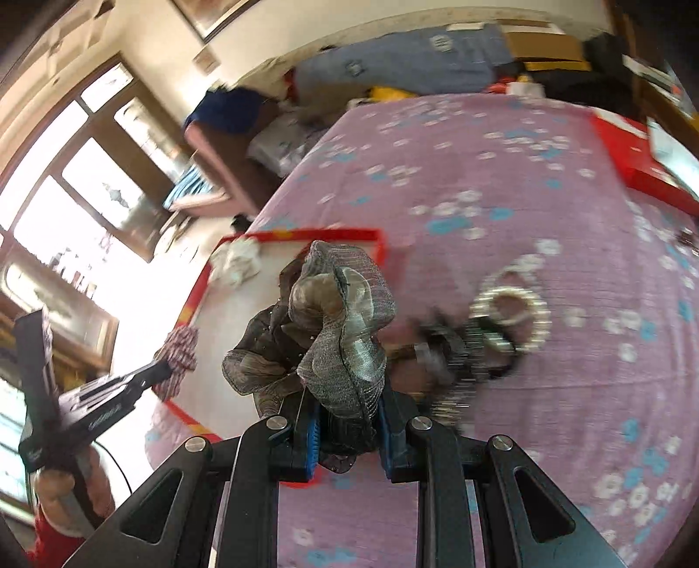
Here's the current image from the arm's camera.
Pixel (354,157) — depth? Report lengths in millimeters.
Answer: roughly 424 millimeters
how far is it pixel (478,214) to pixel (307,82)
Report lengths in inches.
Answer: roughly 72.0 inches
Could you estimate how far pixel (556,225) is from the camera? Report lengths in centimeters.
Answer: roughly 22.0 centimeters
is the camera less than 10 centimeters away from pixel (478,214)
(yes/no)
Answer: no
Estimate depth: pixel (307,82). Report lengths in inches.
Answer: roughly 54.0 inches
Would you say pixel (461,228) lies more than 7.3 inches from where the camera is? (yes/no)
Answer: yes
